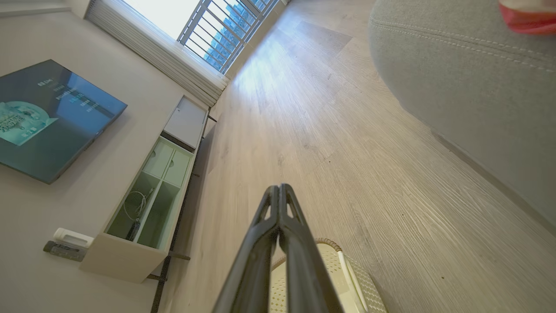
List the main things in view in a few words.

Television, low cabinet, sofa, basket, curtain, railings, gripper

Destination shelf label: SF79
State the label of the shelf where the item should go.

The item should go to the shelf labelled SF79.

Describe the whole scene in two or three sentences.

A tilted view shows a living room with a pale wood floor, a grey upholstered sofa on the right and a television on the left wall above a low cabinet. Bright light comes in through a window or glass door with railings at the top. A dark two-fingered gripper reaches in from the bottom, above a cream woven basket.

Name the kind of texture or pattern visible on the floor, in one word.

Woodgrain

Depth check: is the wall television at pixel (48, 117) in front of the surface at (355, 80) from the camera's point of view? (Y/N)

N

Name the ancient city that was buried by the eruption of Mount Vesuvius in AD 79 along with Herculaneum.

Pompeii was buried along with Herculaneum.

